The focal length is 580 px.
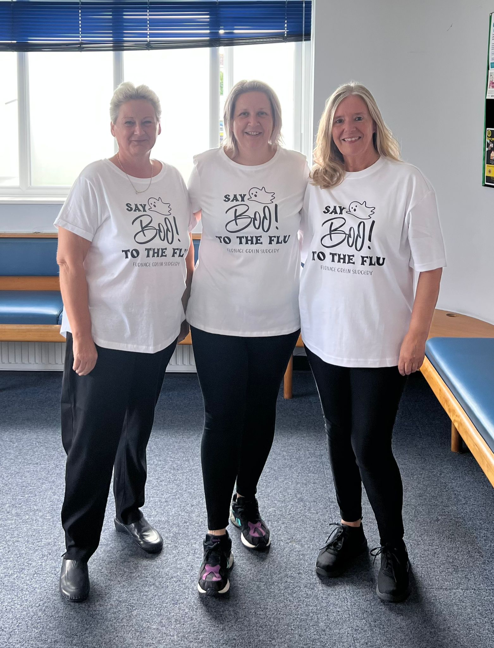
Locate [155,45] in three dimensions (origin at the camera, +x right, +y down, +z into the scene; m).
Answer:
(-0.61, -1.86, 3.88)

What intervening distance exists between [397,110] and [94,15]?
2.11m

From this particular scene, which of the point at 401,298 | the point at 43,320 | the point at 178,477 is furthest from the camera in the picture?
the point at 43,320

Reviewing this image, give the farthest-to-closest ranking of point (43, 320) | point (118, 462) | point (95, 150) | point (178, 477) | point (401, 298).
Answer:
point (95, 150), point (43, 320), point (178, 477), point (118, 462), point (401, 298)

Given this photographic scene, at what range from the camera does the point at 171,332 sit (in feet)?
5.84

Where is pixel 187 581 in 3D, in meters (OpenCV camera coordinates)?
(-0.19, 0.82, 1.84)

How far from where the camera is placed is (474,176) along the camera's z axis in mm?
3289

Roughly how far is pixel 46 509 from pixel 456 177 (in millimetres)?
2802

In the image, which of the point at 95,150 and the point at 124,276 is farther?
the point at 95,150

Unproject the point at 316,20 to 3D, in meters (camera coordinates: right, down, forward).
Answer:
(0.41, -1.79, 3.42)

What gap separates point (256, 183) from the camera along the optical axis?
1.69m

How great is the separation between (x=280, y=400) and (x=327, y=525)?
134 centimetres

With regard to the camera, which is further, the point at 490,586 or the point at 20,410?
the point at 20,410

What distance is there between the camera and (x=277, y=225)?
170 centimetres

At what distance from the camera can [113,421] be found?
171 cm

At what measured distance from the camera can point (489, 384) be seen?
6.99ft

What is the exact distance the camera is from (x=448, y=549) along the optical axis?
2006 mm

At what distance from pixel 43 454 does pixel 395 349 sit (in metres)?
1.85

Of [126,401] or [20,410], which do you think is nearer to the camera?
[126,401]

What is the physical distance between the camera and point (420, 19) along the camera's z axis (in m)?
3.37

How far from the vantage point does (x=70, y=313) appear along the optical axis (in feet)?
5.33

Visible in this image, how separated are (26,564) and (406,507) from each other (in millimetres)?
1409

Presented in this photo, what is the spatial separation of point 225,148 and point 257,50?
2560 mm
